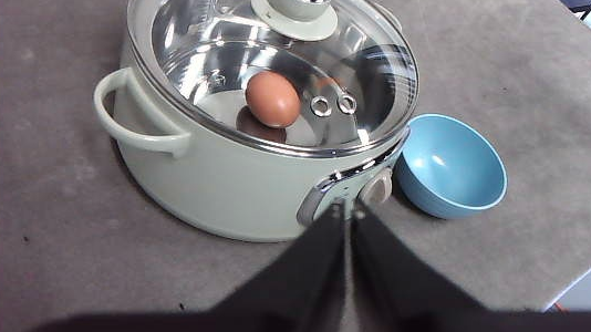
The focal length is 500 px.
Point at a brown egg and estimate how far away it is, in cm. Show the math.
Pixel: (271, 96)
Endpoints: (251, 78), (294, 121)
Apparent span = sqrt((294 - 251)**2 + (121 - 78)**2) = 61 px
Actual span ~ 5.4 cm
Distance from the camera = focal length * actual span / apparent span = 500 * 5.4 / 61 = 44.3 cm
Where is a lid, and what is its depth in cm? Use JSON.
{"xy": [218, 18], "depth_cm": 46.3}
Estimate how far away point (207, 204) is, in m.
0.37
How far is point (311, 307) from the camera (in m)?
0.08
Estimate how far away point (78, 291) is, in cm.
35.8
